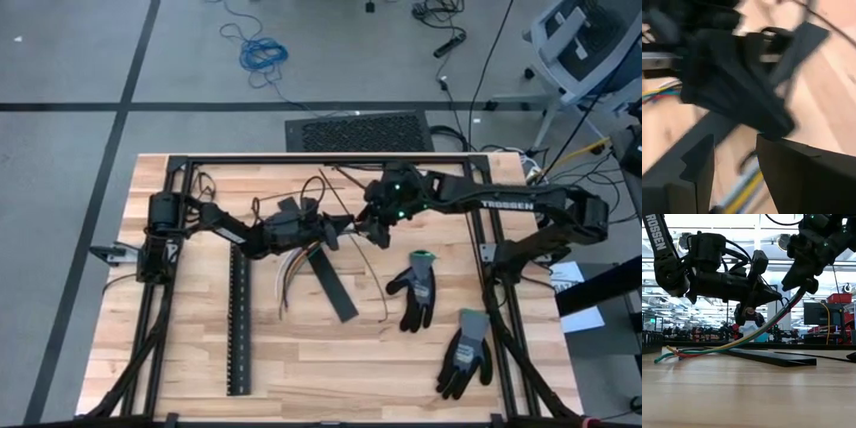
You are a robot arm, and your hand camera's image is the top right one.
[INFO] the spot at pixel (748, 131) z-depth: 0.278 meters.
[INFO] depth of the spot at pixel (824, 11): 0.345 meters.
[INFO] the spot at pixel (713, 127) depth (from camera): 0.286 meters.
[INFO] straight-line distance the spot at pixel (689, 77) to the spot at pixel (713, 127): 0.167 meters.
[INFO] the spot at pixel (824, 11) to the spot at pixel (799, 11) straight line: 0.040 meters.
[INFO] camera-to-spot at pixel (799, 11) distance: 0.357 meters.
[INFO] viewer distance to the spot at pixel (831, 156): 0.070 meters.
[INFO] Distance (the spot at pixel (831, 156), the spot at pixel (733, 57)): 0.086 meters.
